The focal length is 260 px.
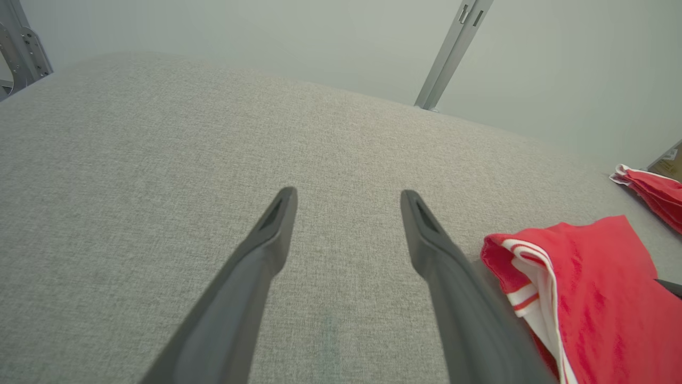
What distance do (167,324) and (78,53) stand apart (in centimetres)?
71.3

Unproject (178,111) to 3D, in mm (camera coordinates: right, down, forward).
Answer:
(-161, -74, 259)

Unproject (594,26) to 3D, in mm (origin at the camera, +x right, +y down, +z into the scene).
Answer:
(643, -398, 609)

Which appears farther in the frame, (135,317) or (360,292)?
(360,292)

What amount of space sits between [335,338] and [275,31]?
23.94 inches

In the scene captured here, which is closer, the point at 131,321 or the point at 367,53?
the point at 131,321

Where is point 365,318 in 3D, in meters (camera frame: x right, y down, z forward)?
(0.017, 0.086, 0.167)

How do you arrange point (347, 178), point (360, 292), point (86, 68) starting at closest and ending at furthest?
point (360, 292), point (347, 178), point (86, 68)

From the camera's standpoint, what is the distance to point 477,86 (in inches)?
28.32

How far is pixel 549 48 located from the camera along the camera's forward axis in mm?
648

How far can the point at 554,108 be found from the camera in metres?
0.76

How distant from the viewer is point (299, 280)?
0.17 meters

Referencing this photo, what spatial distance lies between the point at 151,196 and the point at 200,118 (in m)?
0.10

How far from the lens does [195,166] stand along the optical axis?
215 millimetres

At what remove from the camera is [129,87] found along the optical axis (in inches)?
10.58

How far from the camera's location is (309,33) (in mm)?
579

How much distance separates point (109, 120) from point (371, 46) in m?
0.55

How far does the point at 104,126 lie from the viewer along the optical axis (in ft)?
0.73

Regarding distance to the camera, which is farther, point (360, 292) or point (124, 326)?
point (360, 292)

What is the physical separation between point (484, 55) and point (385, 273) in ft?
2.31

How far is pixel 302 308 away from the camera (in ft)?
0.53

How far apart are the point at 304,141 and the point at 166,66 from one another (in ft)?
0.69

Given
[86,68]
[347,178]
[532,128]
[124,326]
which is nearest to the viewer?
[124,326]
